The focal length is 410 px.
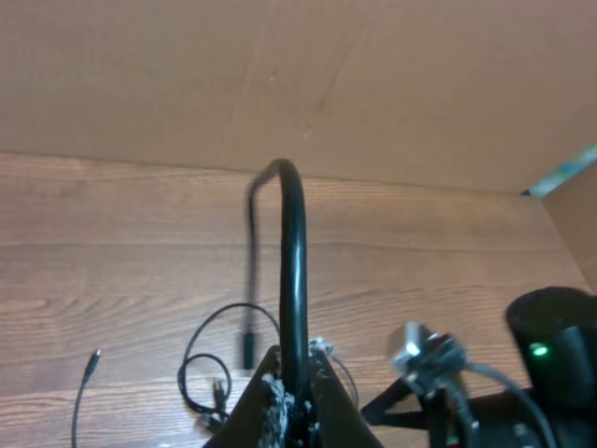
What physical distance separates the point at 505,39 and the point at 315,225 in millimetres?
446

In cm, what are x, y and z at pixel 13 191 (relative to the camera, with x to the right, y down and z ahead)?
(-43.9, -5.1, 62.1)

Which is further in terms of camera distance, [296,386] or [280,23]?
[280,23]

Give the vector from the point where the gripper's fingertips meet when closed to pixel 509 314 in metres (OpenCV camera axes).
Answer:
(0.151, 0.031, 0.192)

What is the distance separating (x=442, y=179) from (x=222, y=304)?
1.977ft

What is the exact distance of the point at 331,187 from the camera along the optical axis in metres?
0.853

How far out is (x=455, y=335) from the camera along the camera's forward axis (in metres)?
0.755

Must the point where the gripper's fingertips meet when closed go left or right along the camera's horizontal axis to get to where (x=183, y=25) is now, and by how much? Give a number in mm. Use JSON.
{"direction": "left", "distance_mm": 151}

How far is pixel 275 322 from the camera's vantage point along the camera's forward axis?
648 millimetres

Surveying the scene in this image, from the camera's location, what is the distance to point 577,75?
732 mm

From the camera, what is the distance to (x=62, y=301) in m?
0.562

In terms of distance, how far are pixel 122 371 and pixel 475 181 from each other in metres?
0.854

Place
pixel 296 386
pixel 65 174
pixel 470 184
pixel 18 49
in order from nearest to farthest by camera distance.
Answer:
pixel 296 386 → pixel 18 49 → pixel 65 174 → pixel 470 184

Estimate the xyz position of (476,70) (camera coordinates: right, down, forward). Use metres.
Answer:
(0.304, -0.262, 0.682)

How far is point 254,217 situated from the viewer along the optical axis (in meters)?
0.747

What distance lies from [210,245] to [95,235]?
178 millimetres

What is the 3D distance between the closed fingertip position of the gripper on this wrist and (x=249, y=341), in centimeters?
54.9

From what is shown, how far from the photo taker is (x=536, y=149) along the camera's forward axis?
3.006 feet

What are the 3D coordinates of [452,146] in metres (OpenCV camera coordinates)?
(0.323, -0.164, 0.846)

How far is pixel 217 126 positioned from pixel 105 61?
0.194 m

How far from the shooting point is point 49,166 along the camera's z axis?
663 millimetres

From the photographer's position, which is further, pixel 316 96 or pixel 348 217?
pixel 348 217

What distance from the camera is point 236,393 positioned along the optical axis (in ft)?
1.882

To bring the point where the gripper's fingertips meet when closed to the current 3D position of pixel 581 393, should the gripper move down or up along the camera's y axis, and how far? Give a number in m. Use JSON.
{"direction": "down", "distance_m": 0.075}

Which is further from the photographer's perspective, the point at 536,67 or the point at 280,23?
the point at 536,67

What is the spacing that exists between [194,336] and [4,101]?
0.434 m

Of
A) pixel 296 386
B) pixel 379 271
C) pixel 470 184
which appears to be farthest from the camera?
pixel 470 184
